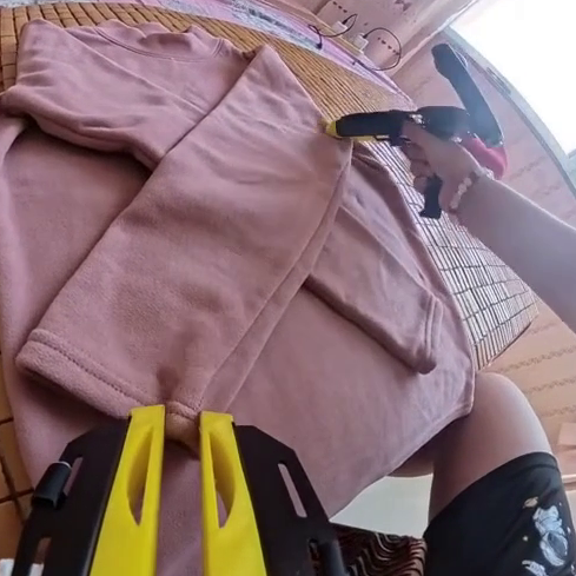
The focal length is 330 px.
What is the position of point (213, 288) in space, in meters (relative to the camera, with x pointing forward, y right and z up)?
(0.228, -0.050, 0.001)

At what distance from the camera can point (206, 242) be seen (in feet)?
0.795

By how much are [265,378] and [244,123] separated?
27.9 centimetres

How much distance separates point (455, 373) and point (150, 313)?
37.4 centimetres

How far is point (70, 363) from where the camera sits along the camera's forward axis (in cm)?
14.4

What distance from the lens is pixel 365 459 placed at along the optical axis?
0.251 metres

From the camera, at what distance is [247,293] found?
0.242 meters

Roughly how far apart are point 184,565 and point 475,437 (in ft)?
1.315

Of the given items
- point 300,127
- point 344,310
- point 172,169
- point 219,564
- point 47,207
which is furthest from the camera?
point 300,127

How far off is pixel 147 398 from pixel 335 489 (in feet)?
0.519

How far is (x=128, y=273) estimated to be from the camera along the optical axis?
196 mm

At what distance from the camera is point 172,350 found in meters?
0.188

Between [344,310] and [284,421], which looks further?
[344,310]

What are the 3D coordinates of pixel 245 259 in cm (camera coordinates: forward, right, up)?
(25.6, -3.1, 2.2)

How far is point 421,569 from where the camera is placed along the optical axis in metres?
0.264

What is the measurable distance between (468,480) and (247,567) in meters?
0.408

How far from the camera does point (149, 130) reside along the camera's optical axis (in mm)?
258

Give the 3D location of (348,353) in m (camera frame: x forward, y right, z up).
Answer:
(0.289, 0.053, -0.054)

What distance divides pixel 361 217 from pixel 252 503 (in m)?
0.379

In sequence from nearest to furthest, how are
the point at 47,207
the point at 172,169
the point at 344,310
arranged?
the point at 47,207, the point at 172,169, the point at 344,310

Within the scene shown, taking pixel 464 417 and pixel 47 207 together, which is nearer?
pixel 47 207

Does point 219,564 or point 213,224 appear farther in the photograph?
point 213,224

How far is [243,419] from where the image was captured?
0.200m
